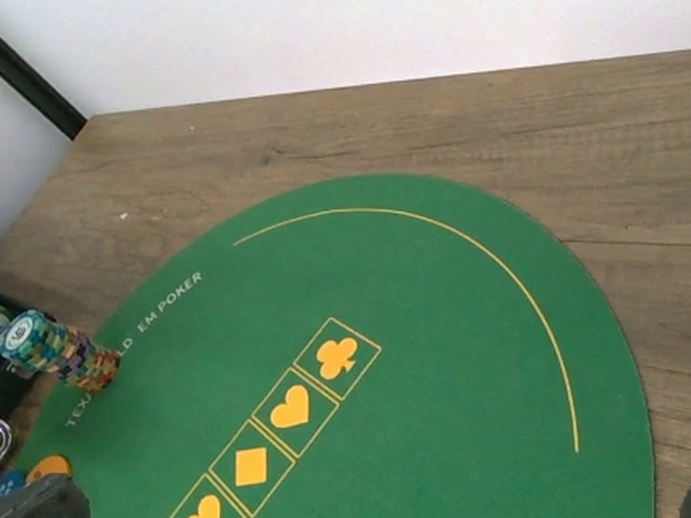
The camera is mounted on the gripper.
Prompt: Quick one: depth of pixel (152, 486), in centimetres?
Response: About 44 centimetres.

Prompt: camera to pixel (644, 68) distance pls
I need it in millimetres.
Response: About 448 millimetres.

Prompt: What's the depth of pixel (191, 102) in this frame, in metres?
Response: About 0.76 metres.

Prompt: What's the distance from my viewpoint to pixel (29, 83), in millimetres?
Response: About 850 millimetres.

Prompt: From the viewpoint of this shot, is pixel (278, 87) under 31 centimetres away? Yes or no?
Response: No.

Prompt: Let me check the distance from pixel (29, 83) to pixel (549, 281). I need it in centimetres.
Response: About 75 centimetres.

